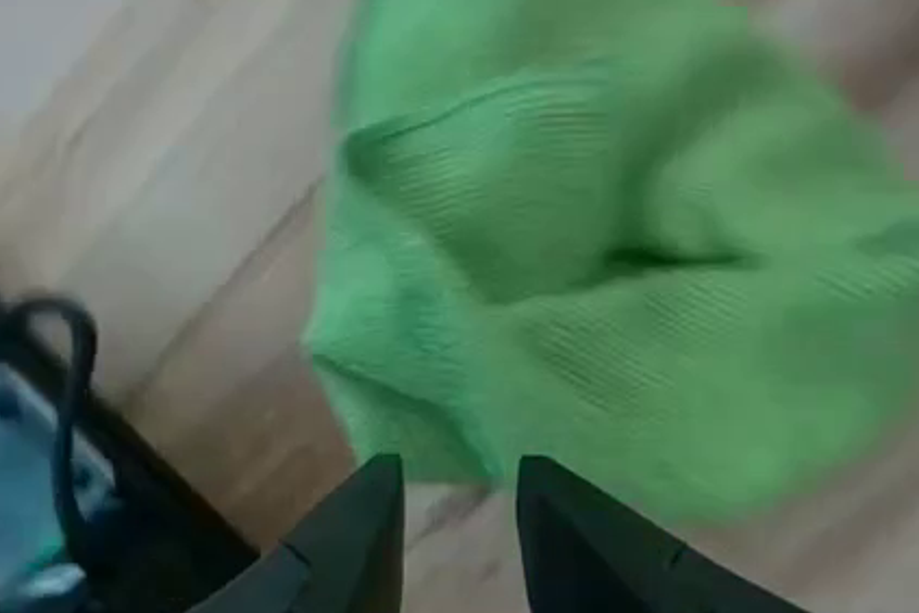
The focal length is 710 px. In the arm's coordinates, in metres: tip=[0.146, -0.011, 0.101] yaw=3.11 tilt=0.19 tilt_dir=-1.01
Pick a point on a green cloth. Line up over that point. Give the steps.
Green cloth: pixel (644, 261)
Where the gripper would land: (474, 414)
Gap right in the image ≈ 0.042 m
Gap up in the image ≈ 0.032 m
Image right, in the arm's axes = (cos(yaw), sin(yaw)) = (cos(3.11), sin(3.11)) = (-1.000, 0.032)
Image up, in the arm's axes = (-sin(yaw), cos(yaw)) = (-0.032, -1.000)
Move = gap right × image right + gap up × image up = 0.042 × (-1.000, 0.032) + 0.032 × (-0.032, -1.000) = (-0.043, -0.031) m
Target = tip + move = (0.146, -0.011) + (-0.043, -0.031) = (0.103, -0.042) m
Distance to move = √((-0.043)² + (-0.031)²) = 0.053 m
Lined up before moving (within 0.02 m)? 0.053 ≥ 0.02, so no
